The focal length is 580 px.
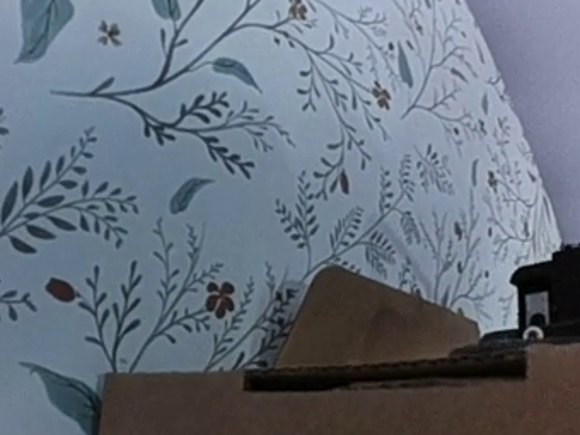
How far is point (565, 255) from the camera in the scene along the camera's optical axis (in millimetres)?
177

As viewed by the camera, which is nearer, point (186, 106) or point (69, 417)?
point (69, 417)

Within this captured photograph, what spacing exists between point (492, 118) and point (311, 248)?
1.006 feet

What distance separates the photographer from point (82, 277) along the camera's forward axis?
16.5cm

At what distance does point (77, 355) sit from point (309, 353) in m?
0.099

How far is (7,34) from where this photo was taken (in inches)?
6.33

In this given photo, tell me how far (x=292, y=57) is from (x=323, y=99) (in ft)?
0.086

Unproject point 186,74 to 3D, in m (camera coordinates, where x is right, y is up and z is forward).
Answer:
(-0.039, 0.055, 0.217)

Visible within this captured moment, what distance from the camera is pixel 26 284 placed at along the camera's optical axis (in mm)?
150

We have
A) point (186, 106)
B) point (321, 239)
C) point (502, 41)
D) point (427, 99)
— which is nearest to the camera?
point (186, 106)

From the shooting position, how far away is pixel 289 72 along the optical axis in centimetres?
26.8

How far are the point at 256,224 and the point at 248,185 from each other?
16mm

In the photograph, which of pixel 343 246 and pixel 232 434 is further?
pixel 343 246

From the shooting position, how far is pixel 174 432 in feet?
0.428

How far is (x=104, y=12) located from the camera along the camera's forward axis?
7.59 inches

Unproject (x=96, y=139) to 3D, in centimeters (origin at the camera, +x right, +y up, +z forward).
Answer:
(-6.2, 2.6, 17.9)

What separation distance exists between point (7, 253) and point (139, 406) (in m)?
0.056

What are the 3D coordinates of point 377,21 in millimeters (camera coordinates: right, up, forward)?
(58, 125, 358)

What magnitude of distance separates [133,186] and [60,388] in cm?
7.0

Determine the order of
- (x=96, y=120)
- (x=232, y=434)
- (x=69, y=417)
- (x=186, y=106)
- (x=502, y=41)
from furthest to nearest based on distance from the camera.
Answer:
(x=502, y=41)
(x=186, y=106)
(x=96, y=120)
(x=69, y=417)
(x=232, y=434)

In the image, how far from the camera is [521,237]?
47.8 centimetres

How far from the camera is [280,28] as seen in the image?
0.892 ft

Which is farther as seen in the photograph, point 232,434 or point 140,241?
point 140,241
